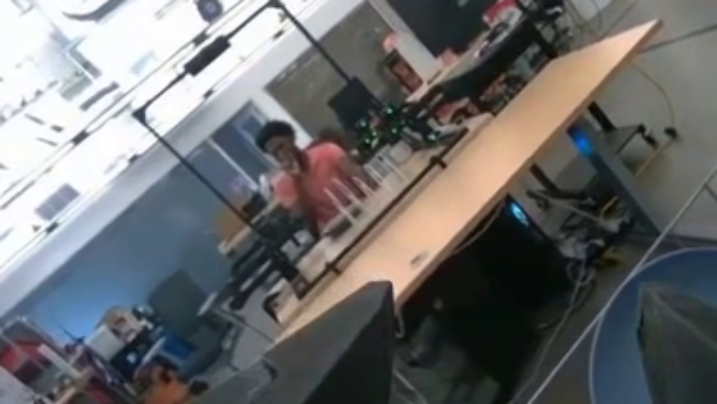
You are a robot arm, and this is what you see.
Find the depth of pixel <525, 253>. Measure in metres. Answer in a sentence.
Pixel <525, 253> is at a depth of 2.57 m.
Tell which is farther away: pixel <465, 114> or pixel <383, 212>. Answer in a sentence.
From the camera's viewpoint, the farther of pixel <465, 114> and pixel <383, 212> is pixel <465, 114>.
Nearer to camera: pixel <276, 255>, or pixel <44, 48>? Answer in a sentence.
From the camera's viewpoint, the closer of pixel <276, 255> and pixel <44, 48> is pixel <276, 255>.
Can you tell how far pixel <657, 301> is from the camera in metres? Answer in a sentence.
In camera coordinates, pixel <657, 301> has a depth of 0.09 m.
